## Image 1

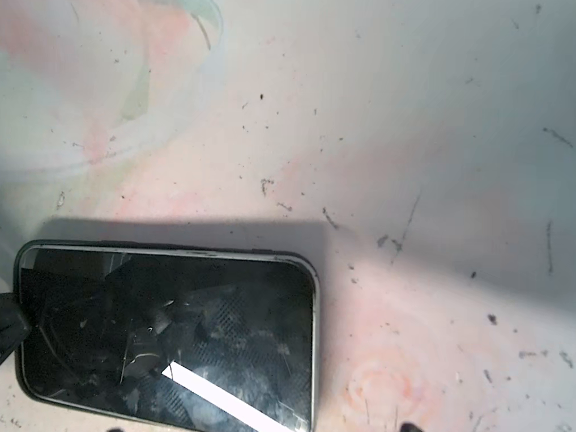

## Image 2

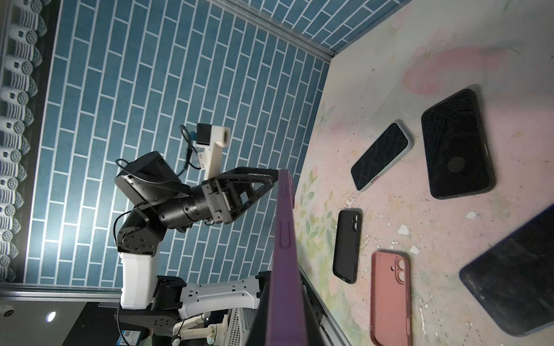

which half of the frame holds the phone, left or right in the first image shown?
left
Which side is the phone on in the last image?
right
